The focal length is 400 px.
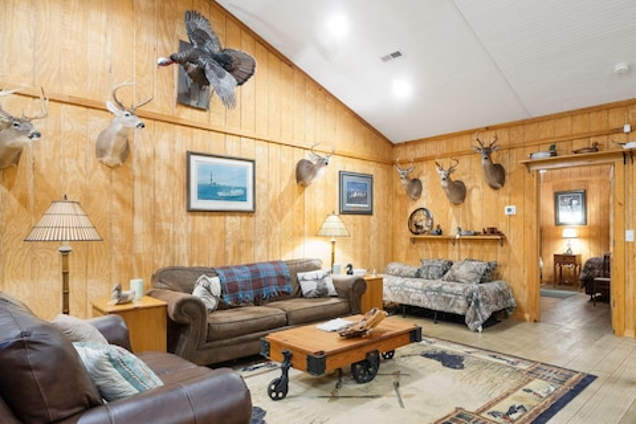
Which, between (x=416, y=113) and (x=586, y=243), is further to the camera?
(x=586, y=243)

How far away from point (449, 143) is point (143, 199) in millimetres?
4279

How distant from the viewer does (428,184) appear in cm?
627

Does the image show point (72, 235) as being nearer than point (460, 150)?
Yes

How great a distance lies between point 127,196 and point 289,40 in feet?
8.59

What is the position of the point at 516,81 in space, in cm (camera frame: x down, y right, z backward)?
(-153, 234, -458)

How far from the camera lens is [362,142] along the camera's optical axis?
6.28 metres

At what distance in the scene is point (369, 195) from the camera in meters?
6.33

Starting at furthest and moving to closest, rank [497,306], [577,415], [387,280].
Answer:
[387,280]
[497,306]
[577,415]

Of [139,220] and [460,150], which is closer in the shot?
[139,220]

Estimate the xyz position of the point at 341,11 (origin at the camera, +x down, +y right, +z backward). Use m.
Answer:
(-2.12, 0.26, -4.35)

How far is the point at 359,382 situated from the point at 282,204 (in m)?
2.70

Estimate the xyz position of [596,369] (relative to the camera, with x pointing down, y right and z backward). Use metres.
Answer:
(1.39, 2.48, -3.28)

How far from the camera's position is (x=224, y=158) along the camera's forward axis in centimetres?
473

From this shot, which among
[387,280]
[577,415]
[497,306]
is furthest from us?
[387,280]

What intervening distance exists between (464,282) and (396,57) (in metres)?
2.97

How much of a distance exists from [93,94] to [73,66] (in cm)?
26

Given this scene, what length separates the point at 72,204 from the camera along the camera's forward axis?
326cm

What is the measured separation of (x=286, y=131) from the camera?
17.5 feet

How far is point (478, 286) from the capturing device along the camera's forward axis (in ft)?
15.6

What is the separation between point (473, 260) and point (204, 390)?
4.83m

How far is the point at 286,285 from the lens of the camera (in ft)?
15.0

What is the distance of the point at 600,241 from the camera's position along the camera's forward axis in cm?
794
